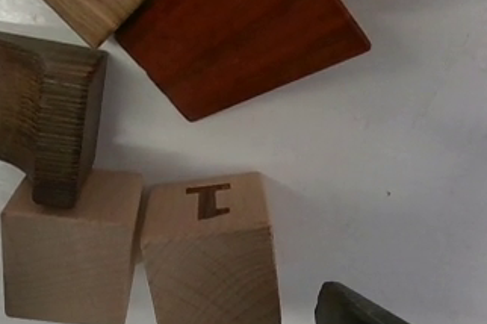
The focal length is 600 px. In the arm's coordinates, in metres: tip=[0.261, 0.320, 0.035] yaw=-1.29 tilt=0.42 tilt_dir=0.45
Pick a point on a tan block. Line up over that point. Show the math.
Tan block: pixel (206, 233)
Going straight down, the gripper lands at: (145, 296)
Error right in the picture ≈ 0.014 m
Error up in the picture ≈ 0.021 m
Picture right, in the arm's axes = (cos(yaw), sin(yaw)) = (cos(-1.29), sin(-1.29)) = (0.277, -0.961)
Picture up, in the arm's axes = (-sin(yaw), cos(yaw)) = (0.961, 0.277)
Move = error right × picture right + error up × picture up = 0.014 × (0.277, -0.961) + 0.021 × (0.961, 0.277) = (0.024, -0.008) m
Target = tip + move = (0.261, 0.320) + (0.024, -0.008) = (0.285, 0.312) m
Distance to move = √(0.024² + (-0.008)²) = 0.025 m
Lined up before the move (within 0.02 m)? 0.025 ≥ 0.02, so no
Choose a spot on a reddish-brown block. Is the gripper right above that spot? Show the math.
Reddish-brown block: pixel (250, 20)
Going straight down, the gripper lands at: (145, 296)
Error right in the picture ≈ 0.021 m
Error up in the picture ≈ 0.067 m
Picture right, in the arm's axes = (cos(yaw), sin(yaw)) = (cos(-1.29), sin(-1.29)) = (0.277, -0.961)
Picture up, in the arm's axes = (-sin(yaw), cos(yaw)) = (0.961, 0.277)
Move = error right × picture right + error up × picture up = 0.021 × (0.277, -0.961) + 0.067 × (0.961, 0.277) = (0.070, -0.002) m
Target = tip + move = (0.261, 0.320) + (0.070, -0.002) = (0.331, 0.318) m
Distance to move = √(0.070² + (-0.002)²) = 0.070 m
Lined up (within 0.02 m)? 0.070 ≥ 0.02, so no
